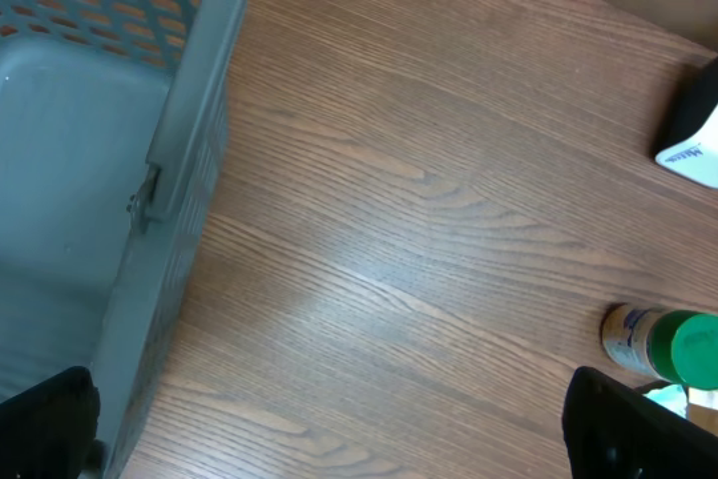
how far from the basket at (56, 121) are the gripper tips right now
419 mm
Would you say the round lid is less than 700 mm from the gripper's fingertips? Yes or no?
yes
